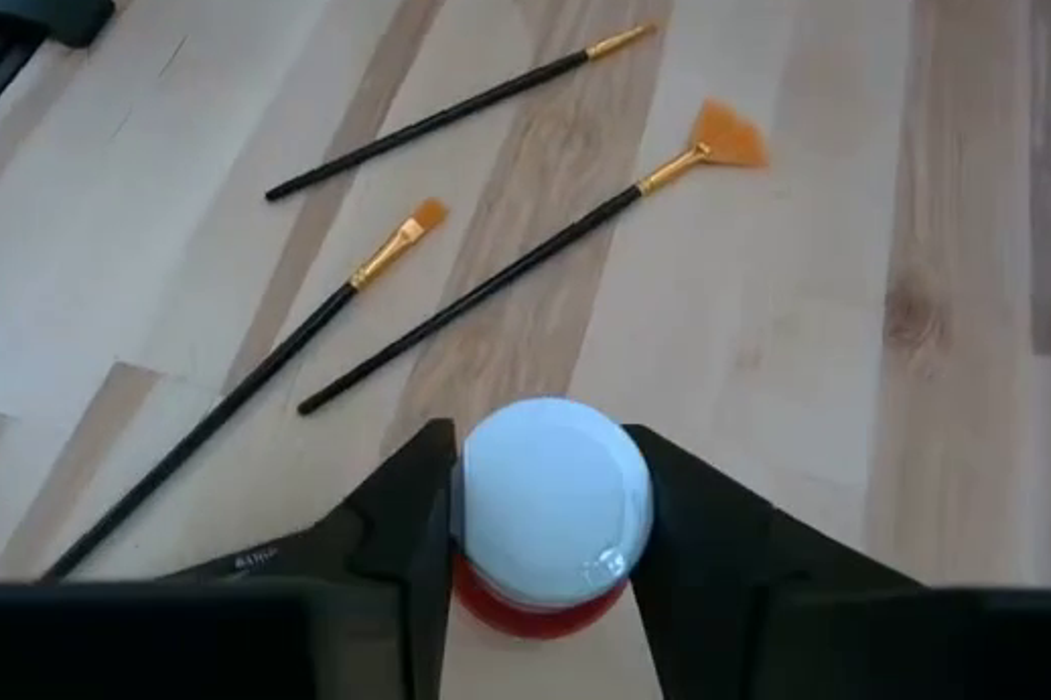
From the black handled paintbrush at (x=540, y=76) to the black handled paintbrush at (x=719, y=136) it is seven centimetres.
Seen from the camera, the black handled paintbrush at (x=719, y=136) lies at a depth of twenty-three centimetres.
